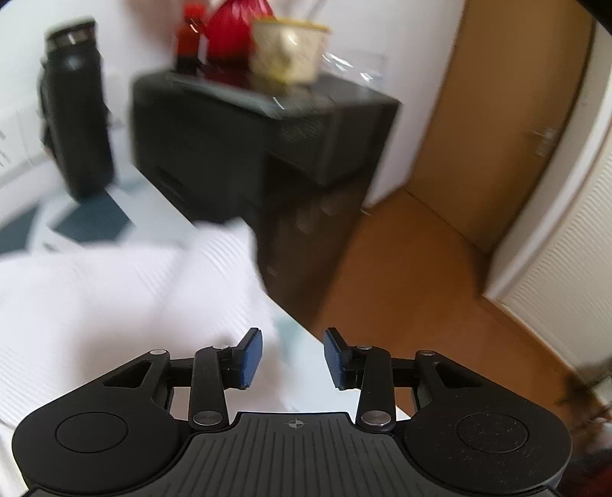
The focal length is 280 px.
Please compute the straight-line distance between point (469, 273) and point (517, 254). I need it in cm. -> 31.6 cm.
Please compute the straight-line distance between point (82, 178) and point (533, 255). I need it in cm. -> 144.0 cm.
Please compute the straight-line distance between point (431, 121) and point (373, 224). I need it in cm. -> 70.2 cm.
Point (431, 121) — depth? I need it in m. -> 1.317 m.
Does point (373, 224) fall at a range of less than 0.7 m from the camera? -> No.
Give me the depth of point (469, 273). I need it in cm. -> 128.0 cm.
